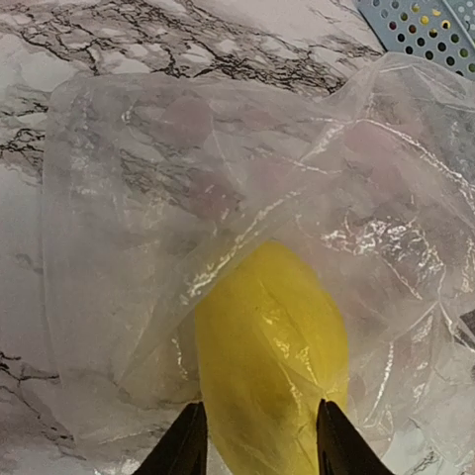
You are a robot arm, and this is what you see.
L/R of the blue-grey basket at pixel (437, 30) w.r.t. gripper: Right
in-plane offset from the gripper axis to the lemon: 0.3cm right, then 1.9cm up
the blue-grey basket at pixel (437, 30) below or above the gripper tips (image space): Above
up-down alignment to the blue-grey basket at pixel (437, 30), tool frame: 16.7cm up
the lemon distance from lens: 10.3cm
